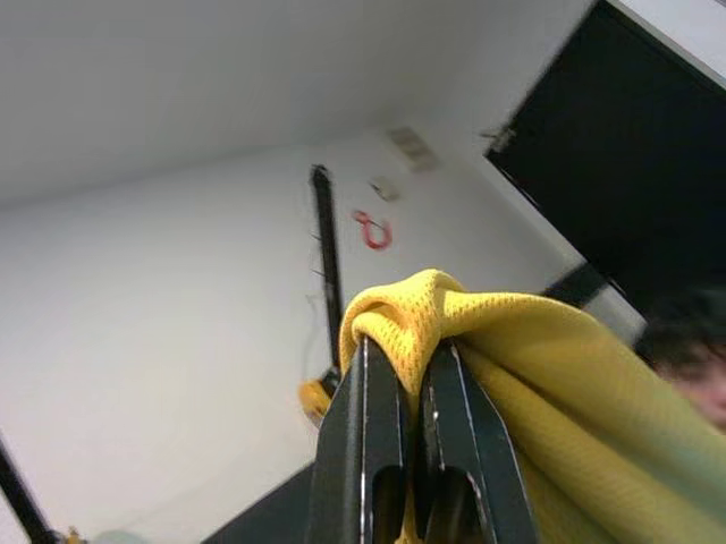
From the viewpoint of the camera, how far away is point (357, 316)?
0.099 m

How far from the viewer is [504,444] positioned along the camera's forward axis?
7.2 cm

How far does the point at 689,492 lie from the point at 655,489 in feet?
0.035

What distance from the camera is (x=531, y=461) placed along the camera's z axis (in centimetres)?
9.9

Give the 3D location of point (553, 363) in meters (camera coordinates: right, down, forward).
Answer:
(0.038, 0.019, 0.094)

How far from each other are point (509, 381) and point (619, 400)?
27 mm

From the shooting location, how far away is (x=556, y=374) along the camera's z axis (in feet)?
0.313

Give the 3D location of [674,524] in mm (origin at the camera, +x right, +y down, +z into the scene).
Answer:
(63, 51, 94)

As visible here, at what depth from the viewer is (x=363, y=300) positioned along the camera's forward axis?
101mm

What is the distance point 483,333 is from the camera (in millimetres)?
95

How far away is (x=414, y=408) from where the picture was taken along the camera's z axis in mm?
84

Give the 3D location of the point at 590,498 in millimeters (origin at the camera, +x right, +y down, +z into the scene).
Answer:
(43, 43, 87)

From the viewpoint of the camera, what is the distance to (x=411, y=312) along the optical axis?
90 millimetres

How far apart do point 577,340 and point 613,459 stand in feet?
0.086

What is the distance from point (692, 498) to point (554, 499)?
0.027 m

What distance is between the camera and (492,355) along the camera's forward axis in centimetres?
8.9

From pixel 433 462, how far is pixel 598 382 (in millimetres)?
44
